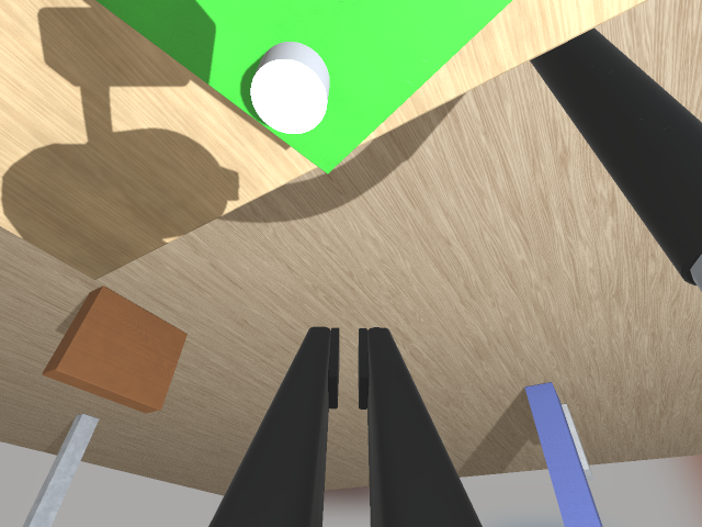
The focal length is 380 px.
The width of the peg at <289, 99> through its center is 32 mm.
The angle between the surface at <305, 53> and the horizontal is 90°.
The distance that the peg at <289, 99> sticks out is 18 mm.
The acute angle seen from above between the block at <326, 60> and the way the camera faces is 49°.
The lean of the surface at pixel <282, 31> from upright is 90°.
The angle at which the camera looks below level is 41°.
